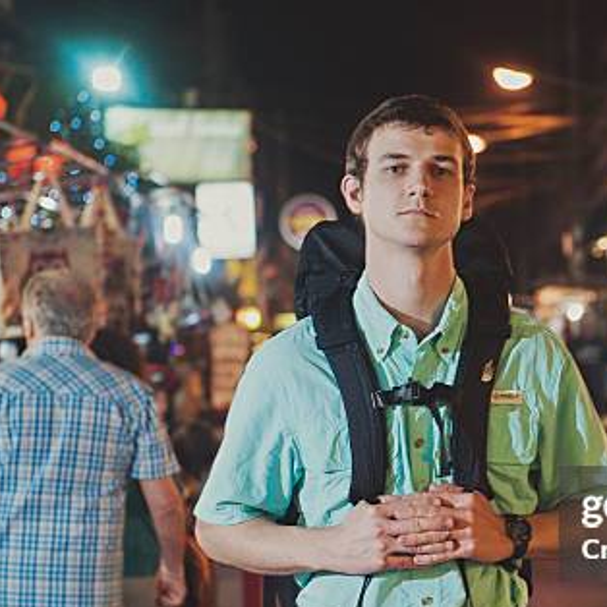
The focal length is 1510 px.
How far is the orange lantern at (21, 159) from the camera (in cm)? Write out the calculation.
Endpoints: (19, 139), (19, 179)
Physical span ≈ 26.1 cm
Span in pixels = 179 − 139 = 40 px
Depth = focal length × physical span / span in pixels = 1510 × 26.1 / 40 = 985.3 cm
